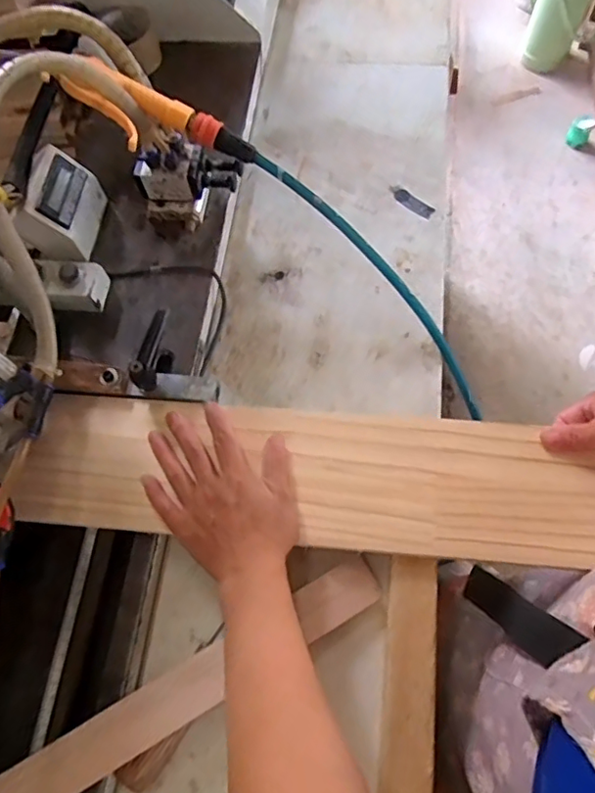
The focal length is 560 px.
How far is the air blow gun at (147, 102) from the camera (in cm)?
51.0
